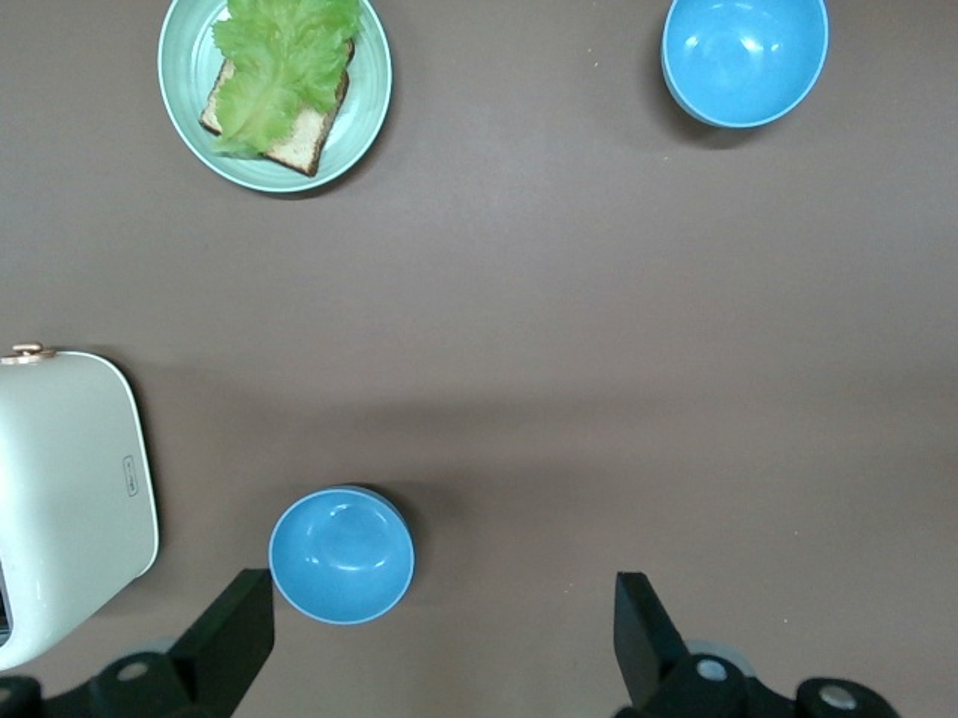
In this wrist-cam shot, is the white toaster on the left or the right side of the fingers?
Options: right | left
left
So how far away from us is the white toaster in this picture?
Options: 331 mm | 464 mm
464 mm
